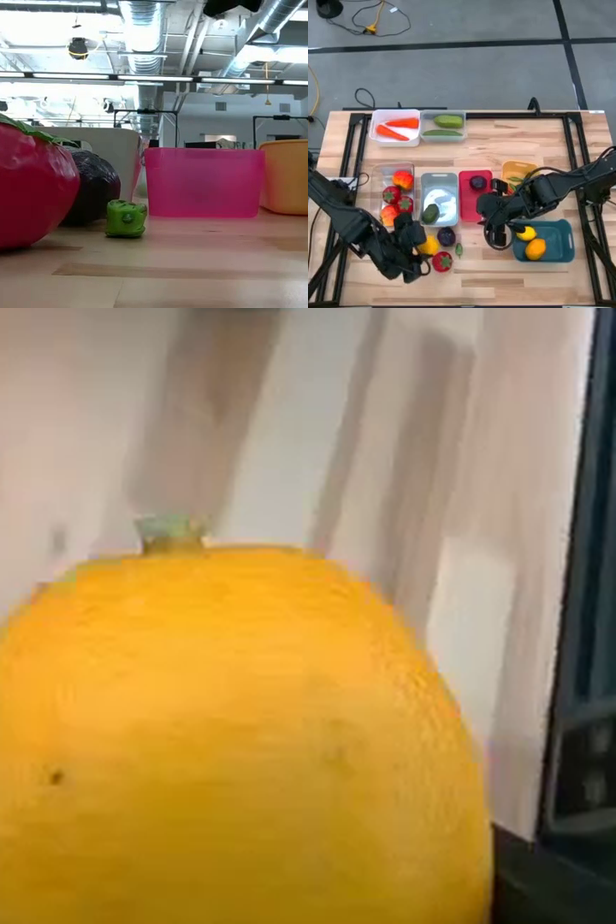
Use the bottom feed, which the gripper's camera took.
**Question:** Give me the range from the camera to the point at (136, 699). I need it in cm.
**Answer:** Roughly 7.4cm from the viewpoint.

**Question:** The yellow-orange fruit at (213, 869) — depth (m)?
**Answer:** About 0.072m from the camera.

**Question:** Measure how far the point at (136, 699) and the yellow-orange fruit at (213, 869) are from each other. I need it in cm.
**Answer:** Around 1.5cm, point to point.

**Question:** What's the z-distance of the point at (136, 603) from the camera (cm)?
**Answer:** Roughly 8.0cm.

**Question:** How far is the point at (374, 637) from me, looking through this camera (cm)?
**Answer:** About 8.6cm.

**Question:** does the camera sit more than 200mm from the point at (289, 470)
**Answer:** Yep

